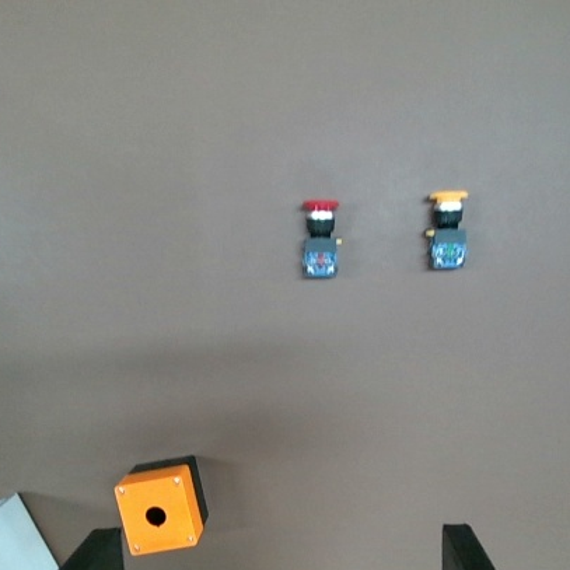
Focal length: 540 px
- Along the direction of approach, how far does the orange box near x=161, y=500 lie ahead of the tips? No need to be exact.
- ~375 millimetres
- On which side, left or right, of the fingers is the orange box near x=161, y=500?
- left
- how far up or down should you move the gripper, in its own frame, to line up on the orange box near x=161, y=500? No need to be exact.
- down: 151 millimetres
